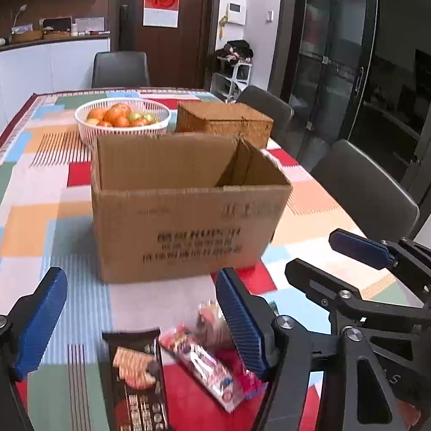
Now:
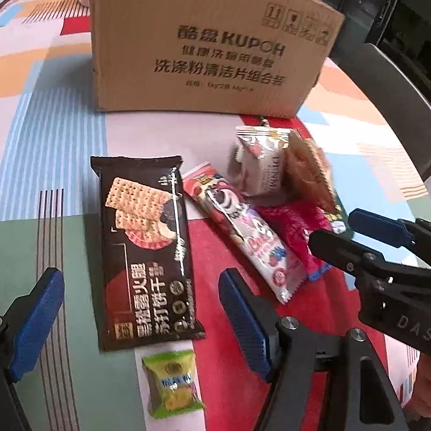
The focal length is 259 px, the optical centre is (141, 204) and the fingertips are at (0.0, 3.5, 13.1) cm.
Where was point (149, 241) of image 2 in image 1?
[139, 384]
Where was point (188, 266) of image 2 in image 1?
[163, 395]
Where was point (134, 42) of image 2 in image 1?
[127, 246]
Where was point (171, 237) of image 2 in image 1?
[152, 381]
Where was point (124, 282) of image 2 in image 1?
[125, 405]
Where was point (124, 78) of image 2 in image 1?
[121, 266]
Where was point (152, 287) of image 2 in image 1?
[142, 408]
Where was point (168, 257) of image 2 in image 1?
[151, 392]
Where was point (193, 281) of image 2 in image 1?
[166, 403]
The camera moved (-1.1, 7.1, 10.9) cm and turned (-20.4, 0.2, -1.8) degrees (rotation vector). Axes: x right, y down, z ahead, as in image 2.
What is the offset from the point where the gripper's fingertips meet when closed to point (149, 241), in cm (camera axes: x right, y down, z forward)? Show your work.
In image 1: (139, 384)
Lens distortion: too large to triangulate
Depth by eye ≈ 14.7 cm
Right of the camera = (x - centre x) × depth / focal length = (149 - 141) × 14.7 / 259 = 0.5 cm
Down from the camera = (y - centre y) × depth / focal length = (241 - 204) × 14.7 / 259 = 2.1 cm
From the fingertips = (right, down, depth) - fingertips = (0.5, 2.1, 14.7) - (0.0, 3.5, 13.1) = (0.5, -1.4, 1.6) cm
Is that point where the fingertips would close? no
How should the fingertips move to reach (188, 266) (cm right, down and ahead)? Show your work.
In image 1: (163, 395)
Lens distortion: too large to triangulate
Depth by eye ≈ 14.6 cm
Right of the camera = (x - centre x) × depth / focal length = (188 - 141) × 14.6 / 259 = 2.6 cm
Down from the camera = (y - centre y) × depth / focal length = (266 - 204) × 14.6 / 259 = 3.5 cm
From the fingertips = (right, down, depth) - fingertips = (2.6, 3.5, 14.6) - (0.0, 3.5, 13.1) = (2.6, 0.0, 1.5) cm
Is that point where the fingertips would close? maybe
